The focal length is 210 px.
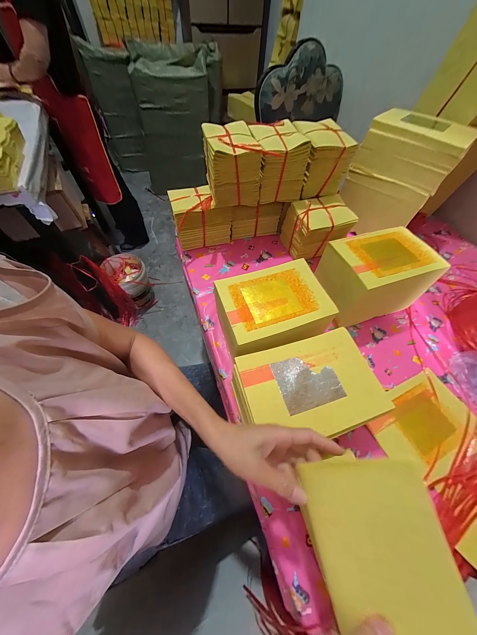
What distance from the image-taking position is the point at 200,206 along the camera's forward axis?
570 millimetres

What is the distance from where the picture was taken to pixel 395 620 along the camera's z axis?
0.646ft

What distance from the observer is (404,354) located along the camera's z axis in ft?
1.764

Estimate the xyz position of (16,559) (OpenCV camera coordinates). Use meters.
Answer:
(-0.146, 0.159, 0.140)

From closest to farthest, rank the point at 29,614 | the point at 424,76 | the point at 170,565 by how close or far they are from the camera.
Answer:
the point at 29,614, the point at 170,565, the point at 424,76

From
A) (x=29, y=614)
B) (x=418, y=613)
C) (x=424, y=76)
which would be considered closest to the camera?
(x=29, y=614)

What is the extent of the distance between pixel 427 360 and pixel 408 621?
0.493 m

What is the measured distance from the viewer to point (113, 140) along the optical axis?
201.7cm

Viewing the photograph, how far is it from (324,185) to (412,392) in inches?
22.61

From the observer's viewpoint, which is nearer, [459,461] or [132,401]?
[132,401]

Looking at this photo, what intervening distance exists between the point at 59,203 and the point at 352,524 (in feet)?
4.615

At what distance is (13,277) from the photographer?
0.201m

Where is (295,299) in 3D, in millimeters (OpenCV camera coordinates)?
(122, -39, 459)

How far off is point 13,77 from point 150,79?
94.9cm

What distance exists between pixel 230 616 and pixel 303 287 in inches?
29.31

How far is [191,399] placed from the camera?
0.999 feet

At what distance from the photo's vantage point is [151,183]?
2.325m

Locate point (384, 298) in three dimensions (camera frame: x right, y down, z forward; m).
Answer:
(0.330, -0.043, 0.482)

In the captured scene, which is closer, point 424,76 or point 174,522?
point 174,522

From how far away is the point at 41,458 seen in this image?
0.159 m

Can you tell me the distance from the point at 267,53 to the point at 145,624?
10.054 ft

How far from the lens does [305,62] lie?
33.45 inches

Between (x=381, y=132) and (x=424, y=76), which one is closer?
(x=381, y=132)
